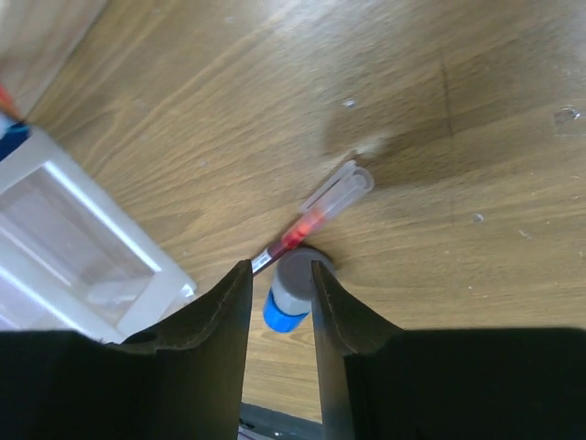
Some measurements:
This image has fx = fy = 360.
(1) How far away does the spot at pixel (331,82) sit from the point where this was shot?
A) 6.2 centimetres B) 12.9 centimetres
Solution: B
(2) Distance between the spot at pixel (67,179) and the spot at pixel (331,82) please
A) 20.9 centimetres B) 10.1 centimetres C) 43.2 centimetres
Solution: A
(3) From the camera's point of view, which is nearer: the spot at pixel (409,99) or the spot at pixel (43,54)?
A) the spot at pixel (43,54) B) the spot at pixel (409,99)
Solution: B
(4) Between the spot at pixel (545,91) and the spot at pixel (67,179), which is nearer the lens?
A) the spot at pixel (67,179) B) the spot at pixel (545,91)
Solution: B
(5) Give the depth of the spot at pixel (554,277) relative to the camera.
A) 4.9 centimetres B) 2.8 centimetres C) 14.6 centimetres D) 8.4 centimetres
Solution: C
(6) From this vantage point, how far off is the spot at pixel (319,188)?
A) 6.3 centimetres B) 16.7 centimetres C) 10.2 centimetres
Solution: B
(7) how far is it the spot at pixel (554,277) to the spot at pixel (319,188)
A) 22.2 centimetres B) 10.5 centimetres
Solution: B
